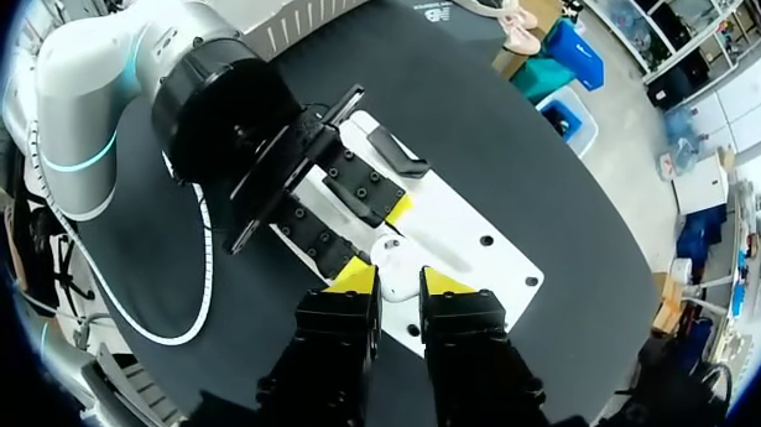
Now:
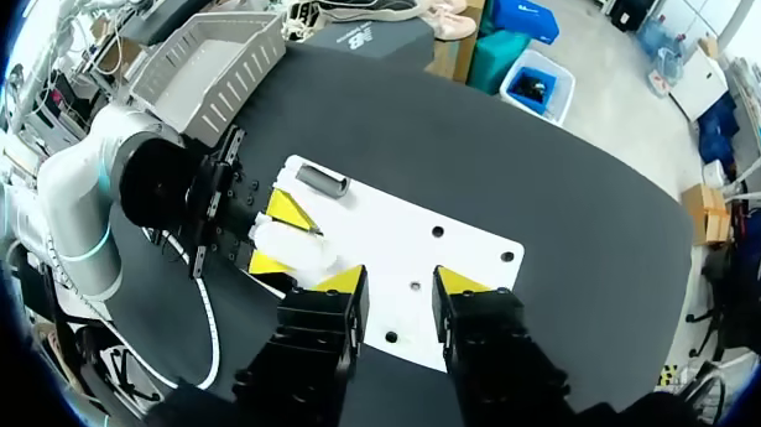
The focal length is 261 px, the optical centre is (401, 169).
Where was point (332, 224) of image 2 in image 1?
hidden
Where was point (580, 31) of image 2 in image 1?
[616, 88]
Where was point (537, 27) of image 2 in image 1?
[585, 71]
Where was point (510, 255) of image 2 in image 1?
[534, 281]
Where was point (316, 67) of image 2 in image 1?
[400, 26]
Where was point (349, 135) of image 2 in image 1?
[426, 113]
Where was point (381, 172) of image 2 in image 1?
[450, 164]
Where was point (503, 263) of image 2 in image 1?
[526, 286]
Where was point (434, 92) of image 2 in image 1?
[513, 105]
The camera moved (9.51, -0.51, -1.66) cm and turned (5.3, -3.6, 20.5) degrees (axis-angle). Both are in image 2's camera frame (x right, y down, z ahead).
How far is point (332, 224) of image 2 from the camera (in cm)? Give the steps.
In image 1: hidden, so can't triangulate
Depth by eye ≈ 27.3 cm
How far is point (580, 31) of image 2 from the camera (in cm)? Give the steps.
In image 1: (616, 88)
Lens distortion: too large to triangulate
Depth by eye ≈ 157.7 cm
